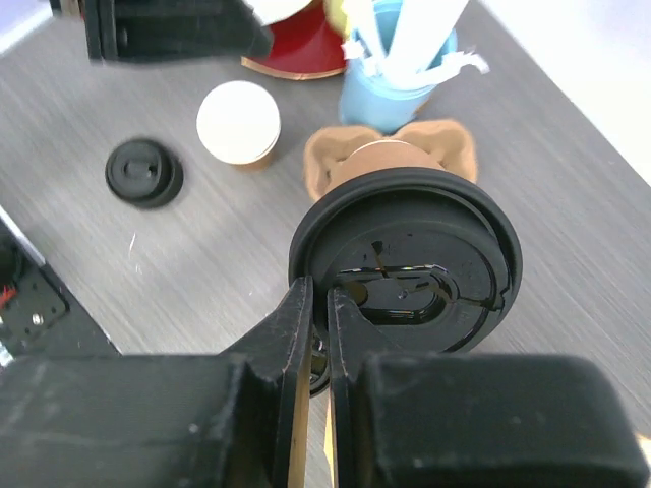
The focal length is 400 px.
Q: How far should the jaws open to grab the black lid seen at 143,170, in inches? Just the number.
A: 3.5
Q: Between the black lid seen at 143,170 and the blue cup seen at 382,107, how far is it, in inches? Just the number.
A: 11.8
